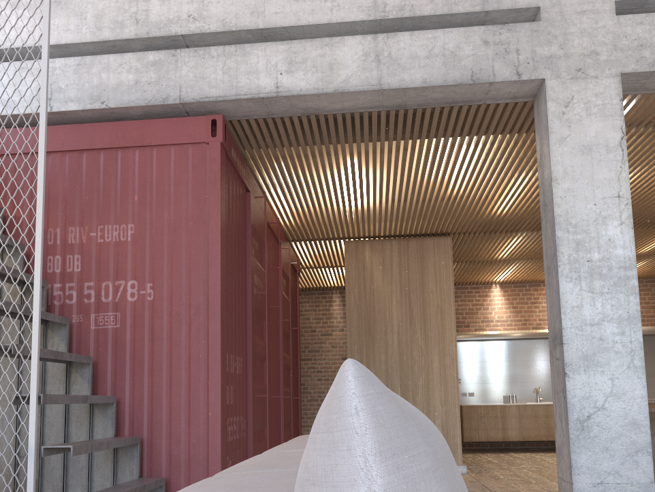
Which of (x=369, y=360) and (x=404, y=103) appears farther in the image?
(x=369, y=360)

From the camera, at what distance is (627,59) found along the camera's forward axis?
14.9ft

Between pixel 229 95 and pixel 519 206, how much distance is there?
420 cm

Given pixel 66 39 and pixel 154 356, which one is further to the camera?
pixel 66 39

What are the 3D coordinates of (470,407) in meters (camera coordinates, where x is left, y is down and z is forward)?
(-2.57, 2.89, 10.48)

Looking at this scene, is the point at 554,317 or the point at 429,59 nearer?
the point at 554,317

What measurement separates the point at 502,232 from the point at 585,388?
468 cm

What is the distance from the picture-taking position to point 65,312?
179 inches

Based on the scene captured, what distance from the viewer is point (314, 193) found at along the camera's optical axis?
24.5 ft

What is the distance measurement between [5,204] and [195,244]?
5.22 feet

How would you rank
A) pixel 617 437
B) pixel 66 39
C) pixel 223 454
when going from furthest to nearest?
pixel 66 39 → pixel 223 454 → pixel 617 437

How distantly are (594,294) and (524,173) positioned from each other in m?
2.52

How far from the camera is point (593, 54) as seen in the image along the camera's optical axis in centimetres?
459

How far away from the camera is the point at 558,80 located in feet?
15.0

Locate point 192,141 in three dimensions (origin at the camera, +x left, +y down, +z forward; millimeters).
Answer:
(1050, -799, 4791)

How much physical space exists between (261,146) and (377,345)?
356 centimetres

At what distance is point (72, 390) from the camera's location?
4269 millimetres

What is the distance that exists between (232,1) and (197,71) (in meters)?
0.63

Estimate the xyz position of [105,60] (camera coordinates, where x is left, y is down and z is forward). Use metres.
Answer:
(1.74, -1.43, 4.91)

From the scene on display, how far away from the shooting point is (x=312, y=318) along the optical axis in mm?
12195

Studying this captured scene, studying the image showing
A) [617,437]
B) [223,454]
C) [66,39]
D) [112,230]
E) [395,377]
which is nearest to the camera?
[617,437]

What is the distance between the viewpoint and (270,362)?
21.6 ft

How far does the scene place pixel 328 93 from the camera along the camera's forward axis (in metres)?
4.70
